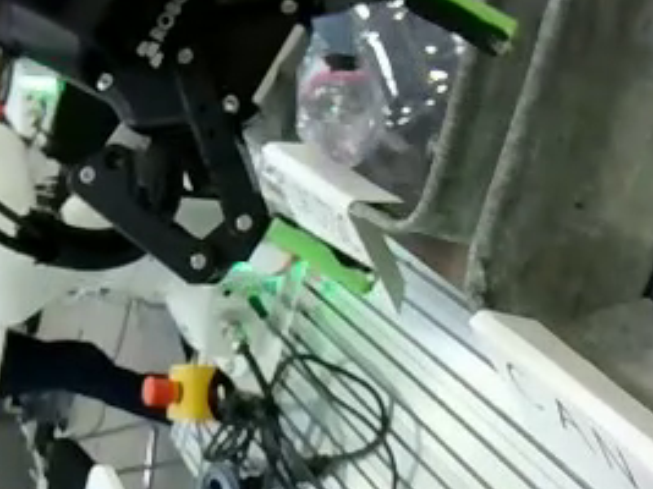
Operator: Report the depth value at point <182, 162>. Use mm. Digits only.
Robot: 278
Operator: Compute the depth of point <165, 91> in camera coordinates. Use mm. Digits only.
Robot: 268
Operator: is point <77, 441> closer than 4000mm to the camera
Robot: yes
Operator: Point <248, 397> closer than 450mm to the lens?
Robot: no
